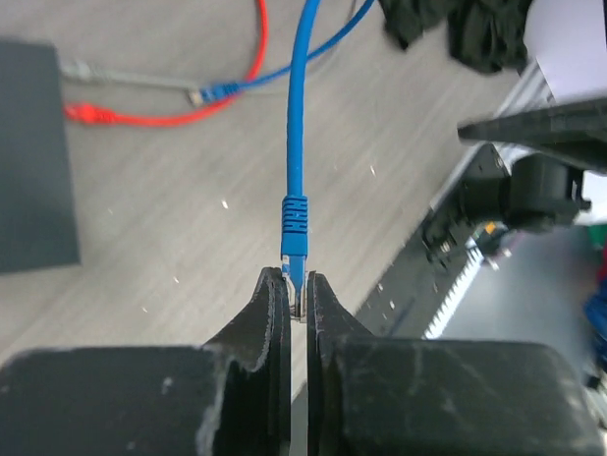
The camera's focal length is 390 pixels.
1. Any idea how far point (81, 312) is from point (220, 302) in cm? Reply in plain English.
Measured point to point, point (81, 312) and point (220, 302) are 11 centimeters apart.
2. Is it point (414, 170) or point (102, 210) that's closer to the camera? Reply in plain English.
Weighing point (414, 170) against point (102, 210) for camera distance, the nearer is point (102, 210).
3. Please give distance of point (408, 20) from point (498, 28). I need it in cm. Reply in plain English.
Point (408, 20) and point (498, 28) sit about 16 centimeters from each other.
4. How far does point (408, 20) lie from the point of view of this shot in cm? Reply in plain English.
The distance between the lens and point (408, 20) is 46 centimeters.
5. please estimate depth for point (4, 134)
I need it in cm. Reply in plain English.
The distance between the lens and point (4, 134) is 26 centimeters.
